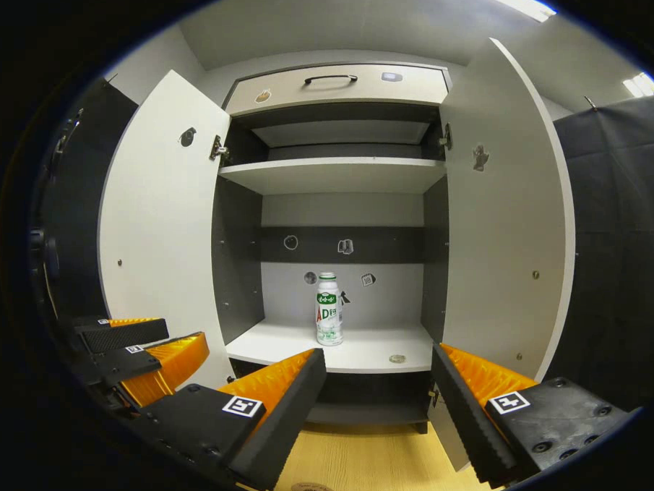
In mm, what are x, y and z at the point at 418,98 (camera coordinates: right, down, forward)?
(166, -344, 353)

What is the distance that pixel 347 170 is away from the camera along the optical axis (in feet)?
1.497

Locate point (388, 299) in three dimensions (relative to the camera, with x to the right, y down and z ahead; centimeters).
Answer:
(17.3, 17.9, 62.9)

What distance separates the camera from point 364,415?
1.465ft

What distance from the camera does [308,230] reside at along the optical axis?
26.11 inches

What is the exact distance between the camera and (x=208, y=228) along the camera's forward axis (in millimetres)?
429

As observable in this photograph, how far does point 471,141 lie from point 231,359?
2.258 ft

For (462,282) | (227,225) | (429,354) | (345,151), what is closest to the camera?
(462,282)

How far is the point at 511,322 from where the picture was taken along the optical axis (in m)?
0.175

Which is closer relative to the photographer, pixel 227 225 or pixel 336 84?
pixel 336 84

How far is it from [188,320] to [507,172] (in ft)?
1.788

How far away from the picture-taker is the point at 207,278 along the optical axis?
1.387 ft

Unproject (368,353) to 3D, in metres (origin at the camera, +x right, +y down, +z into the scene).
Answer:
(0.080, 0.272, 0.450)

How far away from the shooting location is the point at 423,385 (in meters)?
0.480

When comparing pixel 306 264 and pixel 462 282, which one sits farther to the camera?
pixel 306 264

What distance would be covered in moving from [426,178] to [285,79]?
43.7 centimetres

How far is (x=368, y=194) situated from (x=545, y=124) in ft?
1.770

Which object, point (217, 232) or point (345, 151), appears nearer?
point (217, 232)

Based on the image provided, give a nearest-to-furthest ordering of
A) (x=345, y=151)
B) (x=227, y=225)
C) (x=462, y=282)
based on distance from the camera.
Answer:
(x=462, y=282), (x=227, y=225), (x=345, y=151)

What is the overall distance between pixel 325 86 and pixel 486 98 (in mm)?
338

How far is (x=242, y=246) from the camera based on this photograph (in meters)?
0.584

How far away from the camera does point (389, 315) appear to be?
630mm

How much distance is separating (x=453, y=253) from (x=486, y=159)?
19.7 cm
